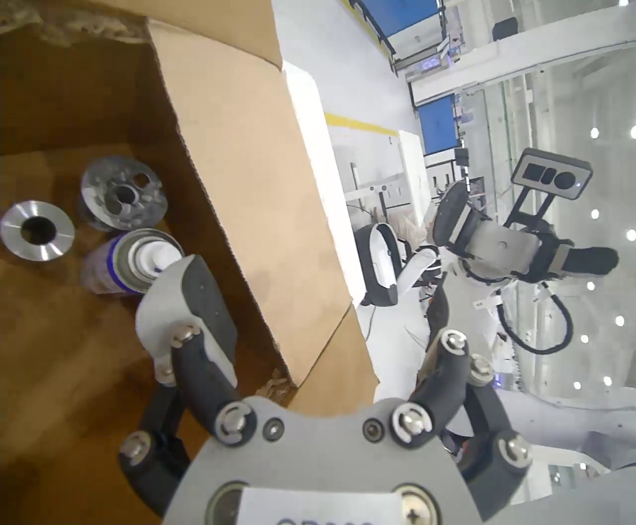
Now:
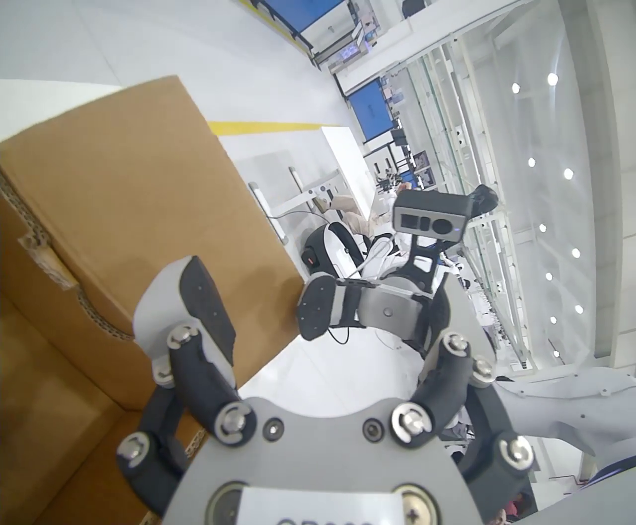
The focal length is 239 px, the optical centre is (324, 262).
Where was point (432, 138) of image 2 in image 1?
[493, 165]
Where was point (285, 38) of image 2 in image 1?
[371, 39]
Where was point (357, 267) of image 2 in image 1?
[394, 272]
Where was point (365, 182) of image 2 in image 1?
[423, 192]
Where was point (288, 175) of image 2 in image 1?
[348, 170]
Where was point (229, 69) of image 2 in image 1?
[318, 61]
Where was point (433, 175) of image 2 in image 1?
[485, 204]
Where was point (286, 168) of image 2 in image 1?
[348, 163]
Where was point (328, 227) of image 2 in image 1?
[376, 227]
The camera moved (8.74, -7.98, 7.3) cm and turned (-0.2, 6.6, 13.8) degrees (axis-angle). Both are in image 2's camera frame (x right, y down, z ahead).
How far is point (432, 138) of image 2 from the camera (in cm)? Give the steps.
Match in image 1: (493, 165)
Lens distortion: small
Without the rotation = (493, 165) rotated by (0.2, -6.6, -13.8) degrees = (430, 138)
Shift in x = 430 − 432 = -2 px, too small to triangulate
Depth by eye ≈ 601.3 cm
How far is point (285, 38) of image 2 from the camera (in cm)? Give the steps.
Match in image 1: (371, 39)
Lens distortion: too large to triangulate
Depth by eye ≈ 346.0 cm
